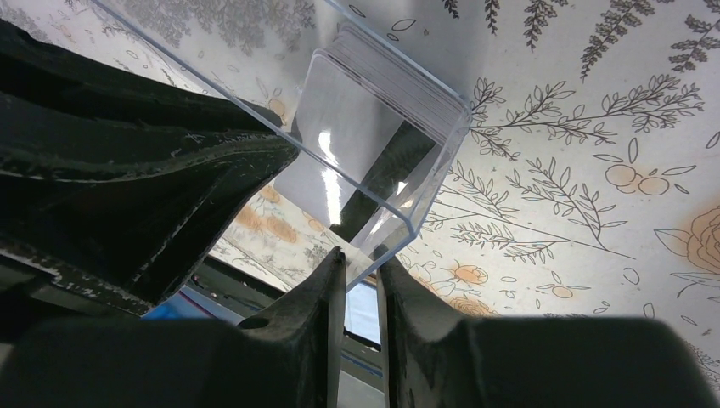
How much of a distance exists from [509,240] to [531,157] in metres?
0.051

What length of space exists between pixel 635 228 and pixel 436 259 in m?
0.099

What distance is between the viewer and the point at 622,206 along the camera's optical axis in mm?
134

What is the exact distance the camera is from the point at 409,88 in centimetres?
12.8

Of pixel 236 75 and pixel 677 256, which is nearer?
pixel 677 256

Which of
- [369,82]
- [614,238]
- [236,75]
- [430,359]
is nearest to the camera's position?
[430,359]

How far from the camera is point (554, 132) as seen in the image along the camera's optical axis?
12.7cm

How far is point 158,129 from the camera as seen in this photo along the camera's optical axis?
9.7cm

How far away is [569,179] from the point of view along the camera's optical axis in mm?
137

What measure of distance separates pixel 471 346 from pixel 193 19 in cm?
19.1

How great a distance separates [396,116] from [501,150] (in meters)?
0.047

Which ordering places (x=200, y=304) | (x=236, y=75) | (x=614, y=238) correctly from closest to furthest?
(x=614, y=238), (x=236, y=75), (x=200, y=304)

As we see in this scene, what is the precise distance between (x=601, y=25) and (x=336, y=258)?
4.12 inches

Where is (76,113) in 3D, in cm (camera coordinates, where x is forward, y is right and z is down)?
(9.1, -7.2, -2.4)

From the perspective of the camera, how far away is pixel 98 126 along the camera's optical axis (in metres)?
0.081

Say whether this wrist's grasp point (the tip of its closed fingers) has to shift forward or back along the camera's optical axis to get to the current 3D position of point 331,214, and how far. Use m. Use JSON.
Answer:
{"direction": "forward", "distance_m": 0.029}

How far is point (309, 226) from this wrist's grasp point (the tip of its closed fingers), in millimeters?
113

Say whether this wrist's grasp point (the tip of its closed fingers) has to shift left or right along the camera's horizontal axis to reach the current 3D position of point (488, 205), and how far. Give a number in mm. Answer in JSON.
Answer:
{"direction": "right", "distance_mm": 57}

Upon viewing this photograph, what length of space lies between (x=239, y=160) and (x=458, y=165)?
0.293ft

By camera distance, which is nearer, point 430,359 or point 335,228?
point 430,359

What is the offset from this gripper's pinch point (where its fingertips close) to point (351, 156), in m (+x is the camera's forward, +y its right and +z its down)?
(-0.012, -0.004, -0.037)

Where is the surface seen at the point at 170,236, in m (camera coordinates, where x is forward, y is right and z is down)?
(0.112, -0.059, 0.009)

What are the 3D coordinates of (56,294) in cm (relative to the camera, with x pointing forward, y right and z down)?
(8.4, -7.1, 2.0)

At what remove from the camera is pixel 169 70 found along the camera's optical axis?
8.15 inches

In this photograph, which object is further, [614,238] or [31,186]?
[614,238]

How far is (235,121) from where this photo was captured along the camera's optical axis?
5.20 inches

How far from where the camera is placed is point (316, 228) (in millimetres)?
254
